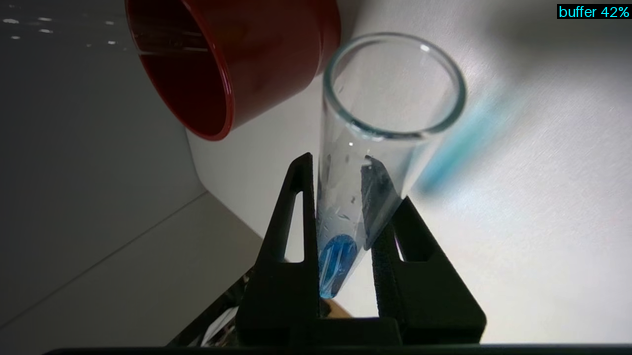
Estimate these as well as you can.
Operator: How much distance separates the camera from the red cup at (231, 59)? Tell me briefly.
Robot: Close to 13.3 centimetres.
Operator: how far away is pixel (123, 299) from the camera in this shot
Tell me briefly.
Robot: About 53.2 centimetres from the camera.
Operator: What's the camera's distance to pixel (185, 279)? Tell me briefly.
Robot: Around 65.2 centimetres.
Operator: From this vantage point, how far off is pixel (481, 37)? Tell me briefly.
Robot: I'd say 14.3 centimetres.
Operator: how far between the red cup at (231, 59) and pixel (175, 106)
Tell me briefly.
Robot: About 7.1 centimetres.
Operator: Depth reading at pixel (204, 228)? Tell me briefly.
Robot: Estimated at 60.4 centimetres.
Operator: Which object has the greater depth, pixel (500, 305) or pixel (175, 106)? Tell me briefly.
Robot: Pixel (500, 305) is further.
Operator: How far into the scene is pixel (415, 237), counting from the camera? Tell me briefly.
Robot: Around 9.0 centimetres.
